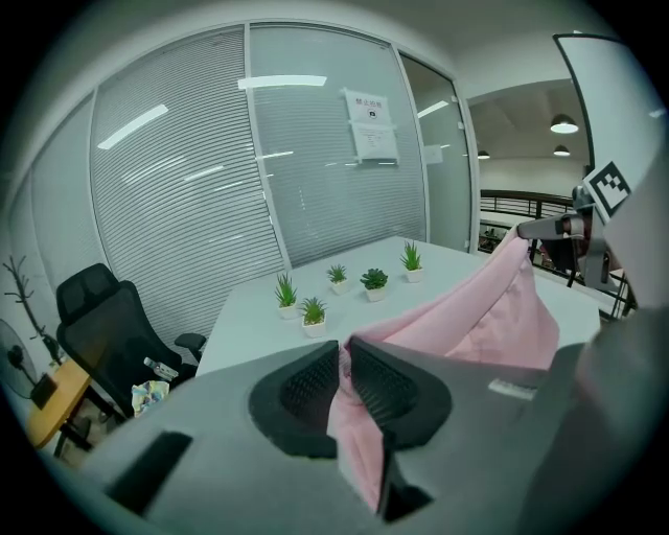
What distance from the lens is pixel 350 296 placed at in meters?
0.480

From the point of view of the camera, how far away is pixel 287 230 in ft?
2.618

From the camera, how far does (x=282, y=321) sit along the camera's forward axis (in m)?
0.423

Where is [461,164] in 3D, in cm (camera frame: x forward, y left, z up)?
(127.7, -131.5, 107.7)

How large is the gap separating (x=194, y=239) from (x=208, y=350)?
0.573 metres

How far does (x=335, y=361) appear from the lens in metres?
0.096

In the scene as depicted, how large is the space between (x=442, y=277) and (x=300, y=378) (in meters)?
0.531

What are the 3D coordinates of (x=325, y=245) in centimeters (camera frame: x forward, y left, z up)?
(90.2, 8.0, 11.1)

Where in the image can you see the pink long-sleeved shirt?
(476, 320)

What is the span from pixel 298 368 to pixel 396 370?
47mm

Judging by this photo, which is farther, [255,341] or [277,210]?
[277,210]

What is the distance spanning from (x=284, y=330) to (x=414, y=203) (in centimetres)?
116.9

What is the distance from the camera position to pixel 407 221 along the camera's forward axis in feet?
3.578

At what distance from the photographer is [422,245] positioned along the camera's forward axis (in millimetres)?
751

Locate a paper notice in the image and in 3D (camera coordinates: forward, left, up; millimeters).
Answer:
(371, 130), at (779, -195, 819)

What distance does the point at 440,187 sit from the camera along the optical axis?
1.227 m

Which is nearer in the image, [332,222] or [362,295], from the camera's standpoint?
[362,295]

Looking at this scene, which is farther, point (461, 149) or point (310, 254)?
point (461, 149)

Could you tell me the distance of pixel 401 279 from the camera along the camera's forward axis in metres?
0.508
